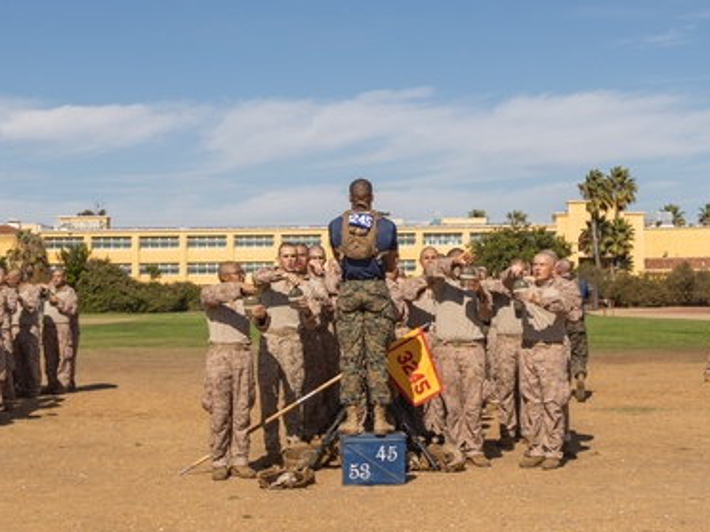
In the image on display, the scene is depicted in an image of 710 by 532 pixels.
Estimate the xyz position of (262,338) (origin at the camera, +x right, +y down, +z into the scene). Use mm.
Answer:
(-951, 749, 12709)

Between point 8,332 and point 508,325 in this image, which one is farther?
point 8,332

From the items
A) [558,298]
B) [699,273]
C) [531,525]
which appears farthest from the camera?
[699,273]

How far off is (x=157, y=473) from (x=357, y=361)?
237cm

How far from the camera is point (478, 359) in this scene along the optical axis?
12662 millimetres

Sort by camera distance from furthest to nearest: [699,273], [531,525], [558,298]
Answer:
[699,273], [558,298], [531,525]

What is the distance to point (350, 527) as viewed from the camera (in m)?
9.55

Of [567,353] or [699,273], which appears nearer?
[567,353]

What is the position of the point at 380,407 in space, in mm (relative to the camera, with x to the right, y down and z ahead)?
(246, 1355, 11854)

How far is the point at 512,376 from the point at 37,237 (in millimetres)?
68246

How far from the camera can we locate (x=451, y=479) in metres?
11.8

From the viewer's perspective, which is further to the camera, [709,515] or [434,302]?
[434,302]

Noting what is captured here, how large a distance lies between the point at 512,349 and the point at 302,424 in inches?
97.8

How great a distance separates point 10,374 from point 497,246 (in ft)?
175

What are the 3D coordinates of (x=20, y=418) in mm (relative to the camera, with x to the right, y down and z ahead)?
(-4724, 2159, 17418)

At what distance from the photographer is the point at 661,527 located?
9.31 m

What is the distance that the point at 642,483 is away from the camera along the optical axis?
1132 centimetres

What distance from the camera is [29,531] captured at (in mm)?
9597

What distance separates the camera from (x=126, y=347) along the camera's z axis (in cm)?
3456

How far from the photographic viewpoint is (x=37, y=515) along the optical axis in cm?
1022

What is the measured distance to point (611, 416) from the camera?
16.8m

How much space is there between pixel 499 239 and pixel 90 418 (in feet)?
180

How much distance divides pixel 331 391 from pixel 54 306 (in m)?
9.08
